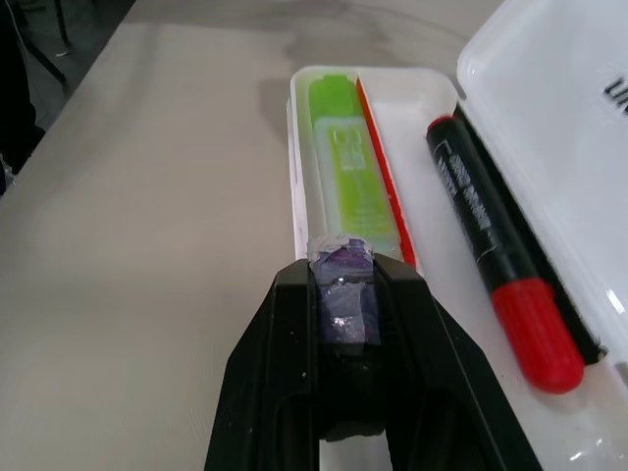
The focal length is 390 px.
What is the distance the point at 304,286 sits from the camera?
76 mm

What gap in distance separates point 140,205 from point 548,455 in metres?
0.173

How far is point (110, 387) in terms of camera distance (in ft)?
0.408

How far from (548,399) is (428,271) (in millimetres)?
56

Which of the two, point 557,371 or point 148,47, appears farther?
point 148,47

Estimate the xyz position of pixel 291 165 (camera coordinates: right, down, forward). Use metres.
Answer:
(-0.008, -0.033, 0.185)

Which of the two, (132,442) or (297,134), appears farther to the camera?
(297,134)

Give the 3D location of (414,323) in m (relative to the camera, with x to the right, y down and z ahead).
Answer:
(0.018, 0.015, 0.066)

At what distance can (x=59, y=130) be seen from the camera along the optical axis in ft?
0.657

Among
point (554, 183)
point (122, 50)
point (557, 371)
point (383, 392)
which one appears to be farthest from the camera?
point (122, 50)

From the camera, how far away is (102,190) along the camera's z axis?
0.575 feet

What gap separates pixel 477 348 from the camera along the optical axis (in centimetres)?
6.4

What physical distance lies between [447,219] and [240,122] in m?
0.119

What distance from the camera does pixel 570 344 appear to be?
0.118m

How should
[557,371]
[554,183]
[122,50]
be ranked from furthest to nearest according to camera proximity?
1. [122,50]
2. [554,183]
3. [557,371]

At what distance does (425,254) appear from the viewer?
15.4 cm

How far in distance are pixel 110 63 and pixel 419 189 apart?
20.7cm

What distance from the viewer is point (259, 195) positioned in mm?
178

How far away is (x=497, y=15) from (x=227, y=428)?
0.694ft

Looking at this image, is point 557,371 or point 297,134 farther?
point 297,134

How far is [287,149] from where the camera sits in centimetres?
19.8

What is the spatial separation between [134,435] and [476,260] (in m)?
0.130

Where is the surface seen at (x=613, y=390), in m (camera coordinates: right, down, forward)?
(0.091, 0.046, 0.114)
